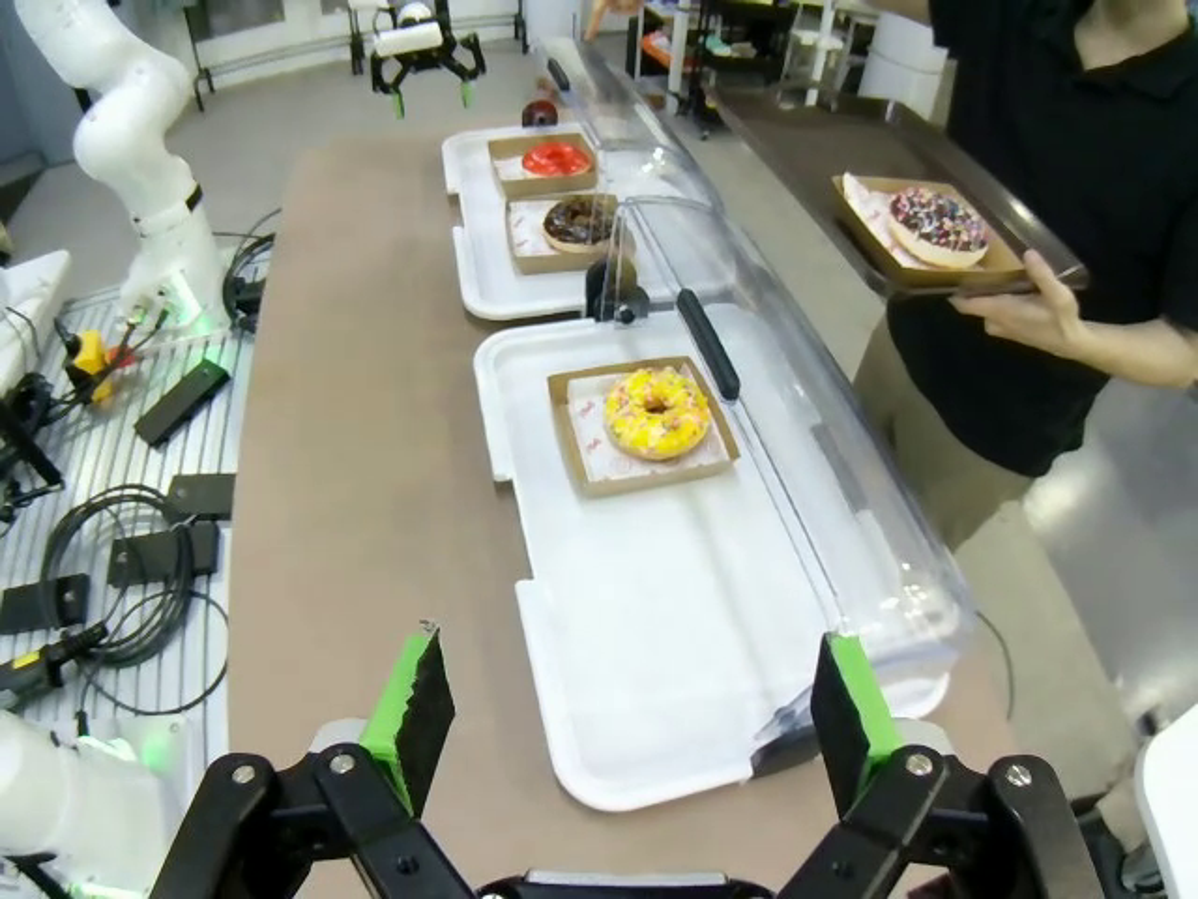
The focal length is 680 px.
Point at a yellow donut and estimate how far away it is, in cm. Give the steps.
Position in the image: (656, 412)
Opposite edges: (605, 413), (710, 413)
Apparent size = 710 − 605 = 105 px
Real size ≈ 9.3 cm
Distance = focal length × real size / apparent size = 680 × 9.3 / 105 = 60.2 cm
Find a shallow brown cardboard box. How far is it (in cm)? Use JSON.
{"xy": [1000, 266], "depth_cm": 49.4}
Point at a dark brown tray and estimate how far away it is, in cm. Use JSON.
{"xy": [809, 145], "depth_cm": 59.6}
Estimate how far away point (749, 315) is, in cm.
45.2
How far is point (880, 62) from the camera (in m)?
2.73
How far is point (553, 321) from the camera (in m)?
0.71
